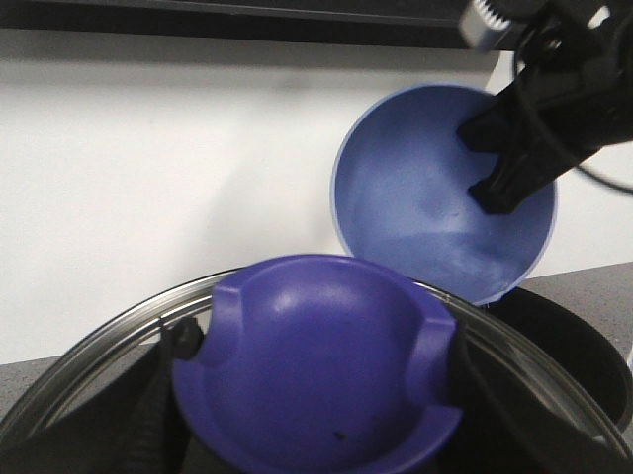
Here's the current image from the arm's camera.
Relative to the camera, is pixel column 456, row 357 nearer than pixel column 175, row 154? Write 1 for yes and 0 for no. Answer: 1
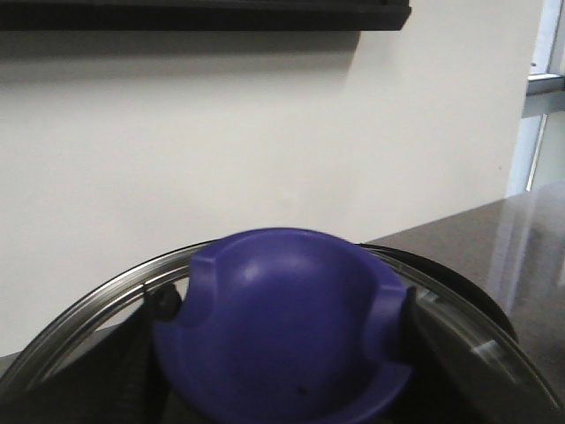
Relative to the camera, is pixel column 45, row 255 nearer than pixel column 418, row 270? Write 1 for yes and 0 for no. Answer: 0
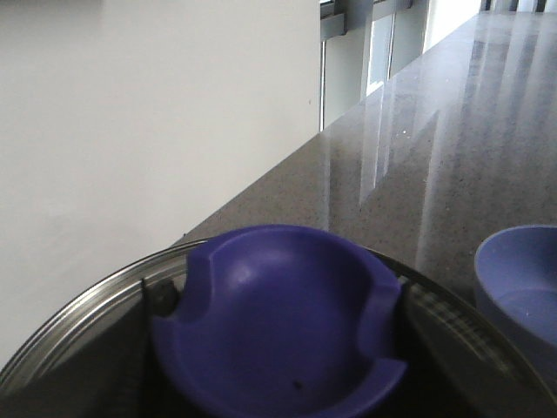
Relative to the camera, is pixel column 12, row 385 nearer than pixel column 385, row 277? Write 1 for yes and 0 for no. Answer: 1
